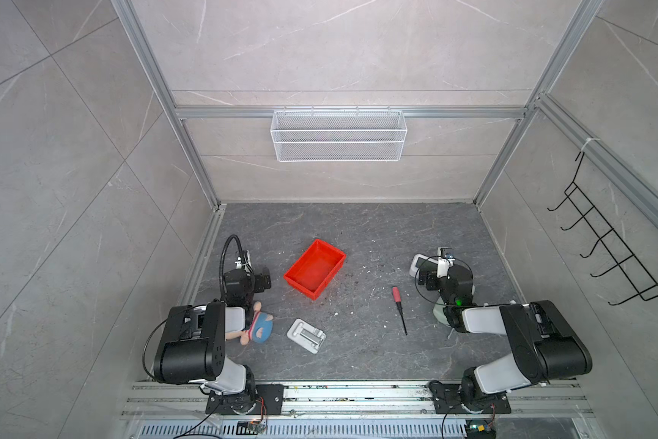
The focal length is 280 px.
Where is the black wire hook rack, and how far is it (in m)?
(625, 259), 0.636 m
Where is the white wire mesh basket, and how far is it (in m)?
(295, 135), 0.921 m
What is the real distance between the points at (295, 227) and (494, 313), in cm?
77.9
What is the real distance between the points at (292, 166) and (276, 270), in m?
0.43
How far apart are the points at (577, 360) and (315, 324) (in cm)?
63.6
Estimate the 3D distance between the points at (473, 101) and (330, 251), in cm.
70.9
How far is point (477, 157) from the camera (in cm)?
110.8
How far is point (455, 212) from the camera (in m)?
1.21
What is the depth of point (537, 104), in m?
0.90
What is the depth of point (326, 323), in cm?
88.9
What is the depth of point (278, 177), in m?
1.17
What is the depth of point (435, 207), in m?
1.22
